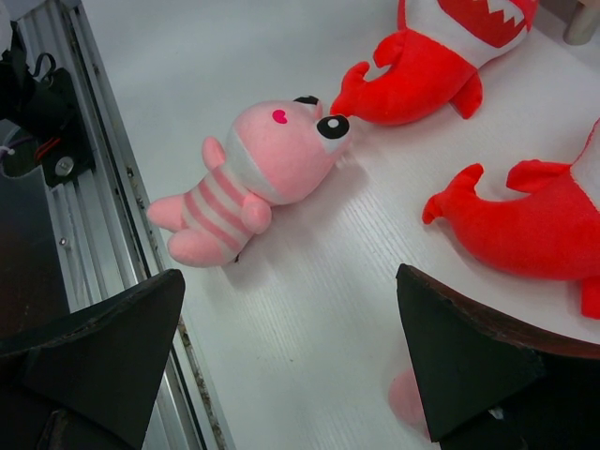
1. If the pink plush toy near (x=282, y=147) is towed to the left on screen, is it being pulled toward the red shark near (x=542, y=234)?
no
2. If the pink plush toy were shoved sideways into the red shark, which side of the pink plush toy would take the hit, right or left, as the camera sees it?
right
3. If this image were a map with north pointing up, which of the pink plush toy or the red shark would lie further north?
the pink plush toy
